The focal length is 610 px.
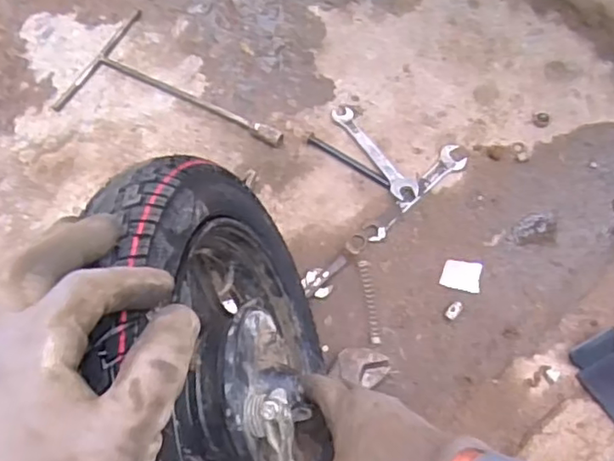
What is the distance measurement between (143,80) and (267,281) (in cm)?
39.1

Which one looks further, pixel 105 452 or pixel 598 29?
pixel 598 29

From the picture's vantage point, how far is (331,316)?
2.236 ft

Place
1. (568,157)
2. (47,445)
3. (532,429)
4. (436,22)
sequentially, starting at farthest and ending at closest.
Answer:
1. (436,22)
2. (568,157)
3. (532,429)
4. (47,445)

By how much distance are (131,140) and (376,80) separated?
0.321 meters

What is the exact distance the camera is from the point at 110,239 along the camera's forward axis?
33.0cm

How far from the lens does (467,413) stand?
627 mm

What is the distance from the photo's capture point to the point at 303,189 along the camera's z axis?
745 millimetres

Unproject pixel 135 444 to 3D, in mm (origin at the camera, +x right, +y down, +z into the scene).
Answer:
(-69, 86, 249)

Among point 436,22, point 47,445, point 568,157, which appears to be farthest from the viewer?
point 436,22

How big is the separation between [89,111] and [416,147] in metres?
0.420

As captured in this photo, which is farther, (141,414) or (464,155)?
(464,155)

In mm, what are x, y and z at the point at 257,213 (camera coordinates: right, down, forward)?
(-43, -14, 535)

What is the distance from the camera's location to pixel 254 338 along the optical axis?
45.8 cm

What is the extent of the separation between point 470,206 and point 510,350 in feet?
0.570

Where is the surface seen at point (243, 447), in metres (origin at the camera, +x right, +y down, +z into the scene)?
(-0.042, 0.143, 0.405)

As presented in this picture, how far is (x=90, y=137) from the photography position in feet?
2.572

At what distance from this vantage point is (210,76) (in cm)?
80.4

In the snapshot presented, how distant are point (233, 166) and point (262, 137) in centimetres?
5.1

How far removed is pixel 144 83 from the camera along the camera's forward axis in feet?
2.650

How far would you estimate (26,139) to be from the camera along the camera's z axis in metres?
0.789

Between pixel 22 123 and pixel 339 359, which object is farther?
pixel 22 123
